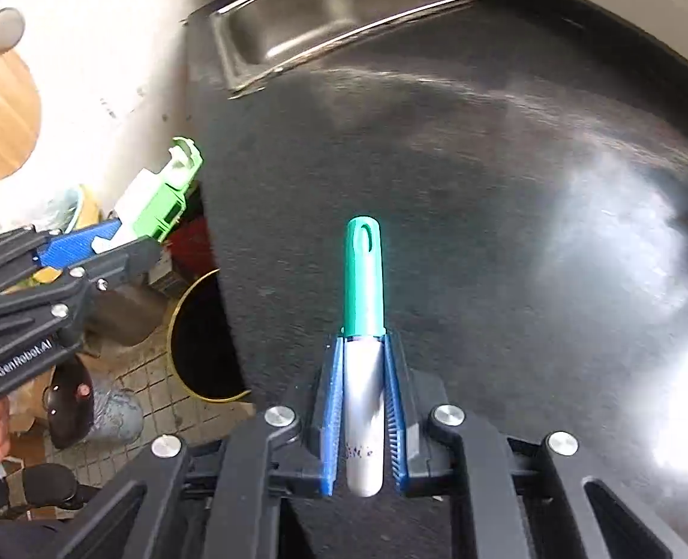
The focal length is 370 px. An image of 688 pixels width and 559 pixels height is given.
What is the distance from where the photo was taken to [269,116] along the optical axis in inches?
15.17

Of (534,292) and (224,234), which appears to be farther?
(224,234)

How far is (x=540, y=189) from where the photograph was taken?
24.8 cm

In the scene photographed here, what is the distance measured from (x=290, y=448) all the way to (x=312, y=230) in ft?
0.759

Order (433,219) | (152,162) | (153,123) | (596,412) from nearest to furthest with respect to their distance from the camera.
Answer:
(596,412)
(433,219)
(153,123)
(152,162)

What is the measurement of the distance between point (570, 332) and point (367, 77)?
0.333 m

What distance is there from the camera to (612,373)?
179 millimetres

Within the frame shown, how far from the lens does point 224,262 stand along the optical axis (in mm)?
306

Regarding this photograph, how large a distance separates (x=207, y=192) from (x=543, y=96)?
1.160 feet

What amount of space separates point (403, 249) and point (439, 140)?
0.369ft

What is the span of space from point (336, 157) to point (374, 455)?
10.60 inches

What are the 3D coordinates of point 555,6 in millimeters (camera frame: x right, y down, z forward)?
(288, -373, 339)

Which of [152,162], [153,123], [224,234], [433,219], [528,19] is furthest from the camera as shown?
[152,162]

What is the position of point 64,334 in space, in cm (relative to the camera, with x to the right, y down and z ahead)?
(-10.7, 2.3, 11.0)

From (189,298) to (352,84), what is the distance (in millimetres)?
488

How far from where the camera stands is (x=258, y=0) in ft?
2.166

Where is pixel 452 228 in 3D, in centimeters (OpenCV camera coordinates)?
(7.8, -3.6, 25.6)

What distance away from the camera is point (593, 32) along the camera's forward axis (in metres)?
0.309

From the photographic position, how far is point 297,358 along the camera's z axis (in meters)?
0.248

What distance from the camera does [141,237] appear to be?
168 millimetres

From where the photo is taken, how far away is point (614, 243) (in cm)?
21.2

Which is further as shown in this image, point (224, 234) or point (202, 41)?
point (202, 41)
